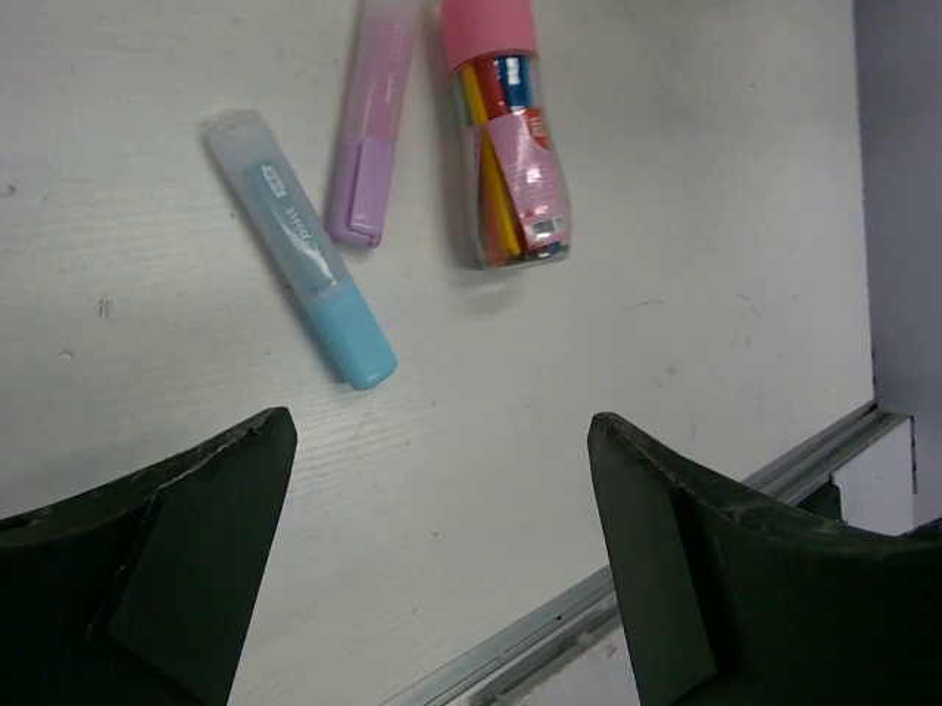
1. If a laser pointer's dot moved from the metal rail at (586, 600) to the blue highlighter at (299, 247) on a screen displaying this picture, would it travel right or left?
Left.
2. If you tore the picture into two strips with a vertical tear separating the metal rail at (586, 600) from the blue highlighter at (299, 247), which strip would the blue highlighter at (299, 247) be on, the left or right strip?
Left.
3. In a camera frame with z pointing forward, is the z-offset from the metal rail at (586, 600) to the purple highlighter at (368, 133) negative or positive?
Negative.
